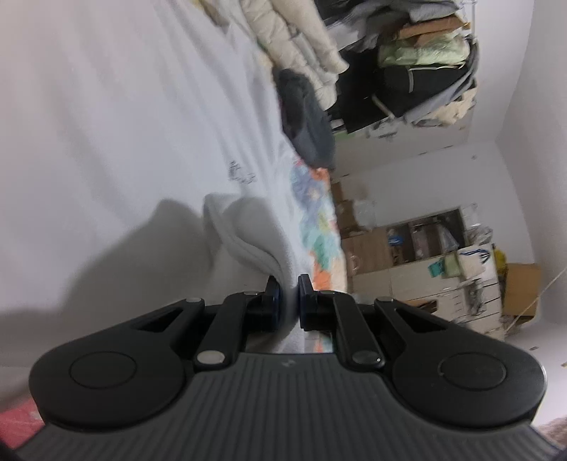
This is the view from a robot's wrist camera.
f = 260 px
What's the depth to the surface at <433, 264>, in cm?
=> 250 centimetres
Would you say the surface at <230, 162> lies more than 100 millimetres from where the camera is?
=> yep
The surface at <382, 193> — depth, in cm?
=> 317 centimetres
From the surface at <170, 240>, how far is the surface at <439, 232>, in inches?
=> 122 inches
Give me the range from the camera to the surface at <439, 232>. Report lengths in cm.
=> 267 centimetres
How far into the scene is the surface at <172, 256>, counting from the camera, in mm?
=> 191 millimetres
